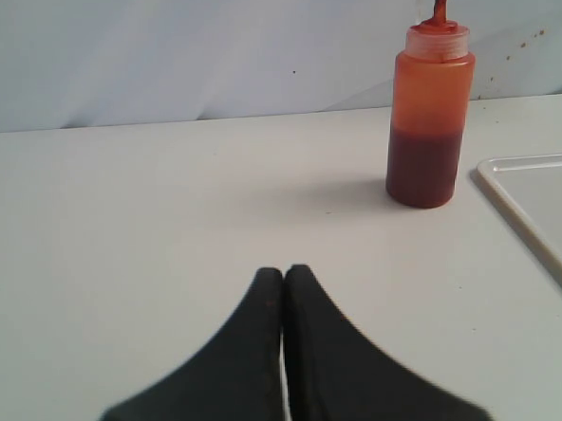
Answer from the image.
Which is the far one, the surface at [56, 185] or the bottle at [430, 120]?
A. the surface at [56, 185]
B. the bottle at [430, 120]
A. the surface at [56, 185]

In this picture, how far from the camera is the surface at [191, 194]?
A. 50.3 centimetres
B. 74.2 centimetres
A. 50.3 centimetres

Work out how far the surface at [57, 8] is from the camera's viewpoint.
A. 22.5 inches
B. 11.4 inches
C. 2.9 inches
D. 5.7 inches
A. 22.5 inches

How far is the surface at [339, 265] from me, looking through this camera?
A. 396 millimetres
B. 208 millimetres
A. 396 millimetres

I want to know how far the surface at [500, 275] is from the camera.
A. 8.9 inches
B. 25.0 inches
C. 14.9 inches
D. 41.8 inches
C. 14.9 inches

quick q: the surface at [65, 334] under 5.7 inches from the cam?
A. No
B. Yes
A. No

